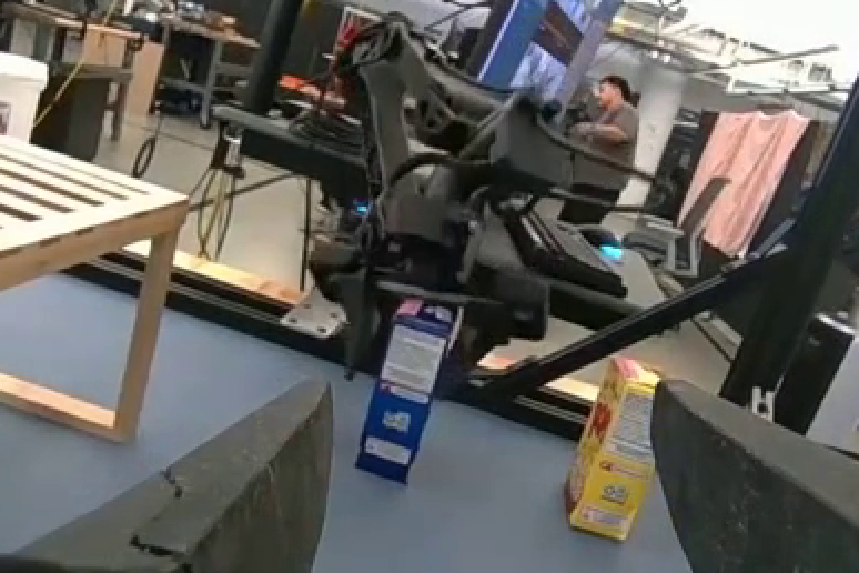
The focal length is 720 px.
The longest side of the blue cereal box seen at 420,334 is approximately 0.132 metres.
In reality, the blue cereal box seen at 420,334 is 0.040 metres wide.
